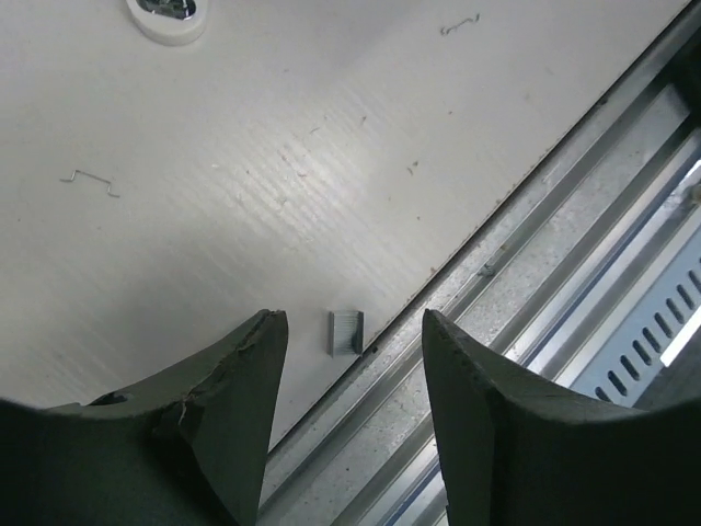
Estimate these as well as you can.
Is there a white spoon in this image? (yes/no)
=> No.
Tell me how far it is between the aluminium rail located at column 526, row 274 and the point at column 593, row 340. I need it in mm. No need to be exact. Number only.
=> 52
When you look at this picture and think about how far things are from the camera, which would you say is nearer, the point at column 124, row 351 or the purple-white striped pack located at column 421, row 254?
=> Purple-white striped pack not found.
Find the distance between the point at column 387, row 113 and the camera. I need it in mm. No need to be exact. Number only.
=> 182
